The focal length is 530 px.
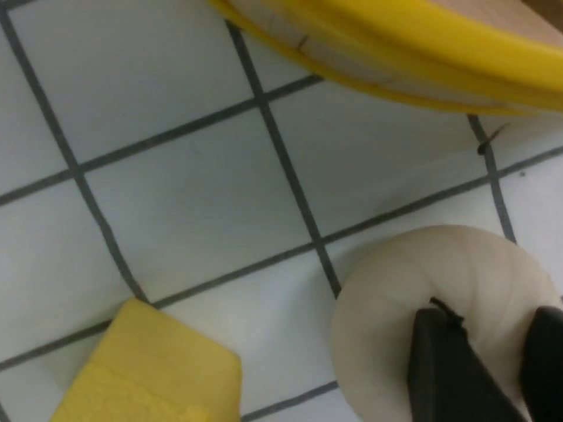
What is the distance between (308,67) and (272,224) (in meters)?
0.040

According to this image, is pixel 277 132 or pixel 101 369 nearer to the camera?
pixel 101 369

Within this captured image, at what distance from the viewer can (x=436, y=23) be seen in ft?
0.232

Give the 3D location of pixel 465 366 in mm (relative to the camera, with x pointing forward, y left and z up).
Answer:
(92, -32, -27)

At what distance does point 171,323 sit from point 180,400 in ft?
0.092

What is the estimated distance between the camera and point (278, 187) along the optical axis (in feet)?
0.441

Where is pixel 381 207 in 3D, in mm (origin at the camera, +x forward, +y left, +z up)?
(137, -26, 1)

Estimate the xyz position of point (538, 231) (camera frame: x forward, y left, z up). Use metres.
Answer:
(0.141, -0.068, -0.006)

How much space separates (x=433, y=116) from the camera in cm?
13.3

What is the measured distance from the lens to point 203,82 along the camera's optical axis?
12.8 cm

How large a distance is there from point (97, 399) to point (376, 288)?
6.3 cm

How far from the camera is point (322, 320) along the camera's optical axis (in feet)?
0.467

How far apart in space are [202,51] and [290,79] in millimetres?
22

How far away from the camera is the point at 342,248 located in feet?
0.455

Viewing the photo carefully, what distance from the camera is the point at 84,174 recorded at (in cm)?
13.1

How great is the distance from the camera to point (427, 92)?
0.122 meters

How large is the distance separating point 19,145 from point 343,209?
8.1cm

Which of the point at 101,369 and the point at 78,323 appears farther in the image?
the point at 78,323

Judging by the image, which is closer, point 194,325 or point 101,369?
point 101,369

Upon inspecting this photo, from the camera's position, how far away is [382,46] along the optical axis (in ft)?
0.248

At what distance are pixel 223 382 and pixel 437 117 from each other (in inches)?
3.26
